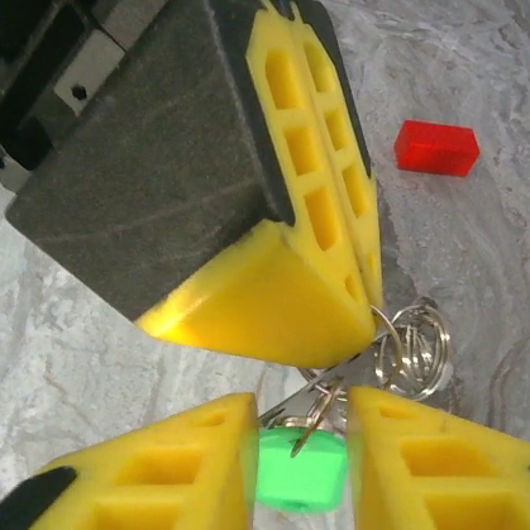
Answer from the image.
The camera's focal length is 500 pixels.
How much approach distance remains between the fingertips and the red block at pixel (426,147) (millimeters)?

roughly 307 mm

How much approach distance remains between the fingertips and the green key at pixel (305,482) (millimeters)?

roughly 6 mm

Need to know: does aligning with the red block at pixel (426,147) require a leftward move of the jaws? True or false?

false

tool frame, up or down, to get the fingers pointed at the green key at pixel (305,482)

down

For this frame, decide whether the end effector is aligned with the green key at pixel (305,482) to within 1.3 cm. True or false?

false

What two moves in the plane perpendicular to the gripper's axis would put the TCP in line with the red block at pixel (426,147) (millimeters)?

right by 101 mm; down by 37 mm

